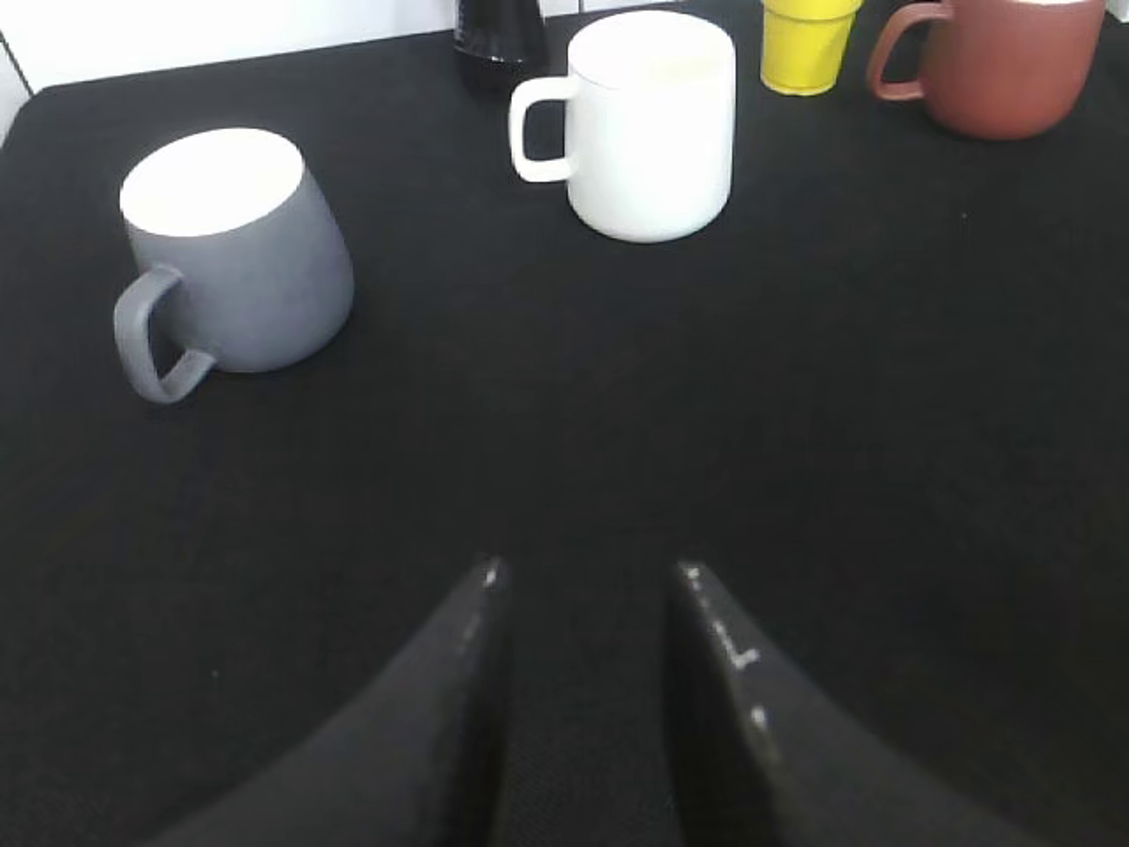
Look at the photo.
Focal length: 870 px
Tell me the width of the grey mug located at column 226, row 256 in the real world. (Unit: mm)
89 millimeters
